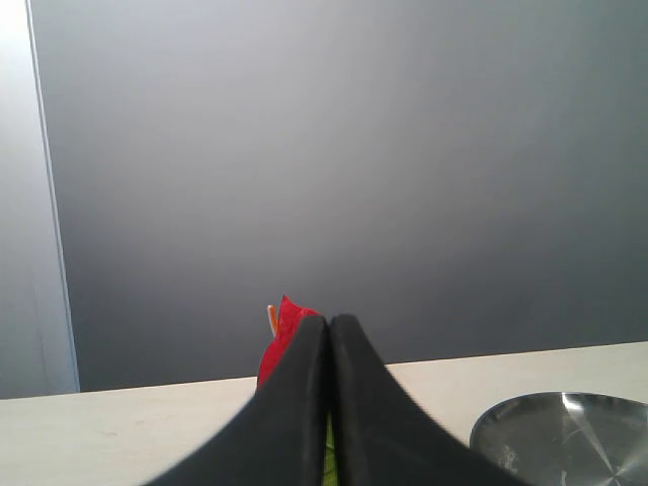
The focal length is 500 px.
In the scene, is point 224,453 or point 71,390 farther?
point 71,390

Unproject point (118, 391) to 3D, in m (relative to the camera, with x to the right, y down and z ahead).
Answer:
(-0.218, 0.184, 0.540)

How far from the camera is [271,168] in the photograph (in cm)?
69.4

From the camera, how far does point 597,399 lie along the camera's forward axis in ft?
1.343

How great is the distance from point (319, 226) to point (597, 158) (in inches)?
16.81

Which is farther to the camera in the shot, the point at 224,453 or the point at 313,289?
the point at 313,289

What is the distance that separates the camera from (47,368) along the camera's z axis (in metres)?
0.716

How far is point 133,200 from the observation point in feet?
2.239

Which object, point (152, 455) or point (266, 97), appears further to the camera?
point (266, 97)

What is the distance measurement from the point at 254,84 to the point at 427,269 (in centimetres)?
36.9

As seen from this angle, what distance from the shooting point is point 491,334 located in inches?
30.99

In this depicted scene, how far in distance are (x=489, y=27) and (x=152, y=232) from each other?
0.545 meters

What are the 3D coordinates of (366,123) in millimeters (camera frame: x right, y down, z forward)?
(61, -137, 698)

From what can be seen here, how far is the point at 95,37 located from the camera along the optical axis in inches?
24.83

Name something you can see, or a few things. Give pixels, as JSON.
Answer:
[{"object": "red bloom", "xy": [282, 335]}]

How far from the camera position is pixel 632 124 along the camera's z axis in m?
0.741

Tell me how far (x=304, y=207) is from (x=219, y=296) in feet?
0.593

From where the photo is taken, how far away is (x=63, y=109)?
2.114 ft
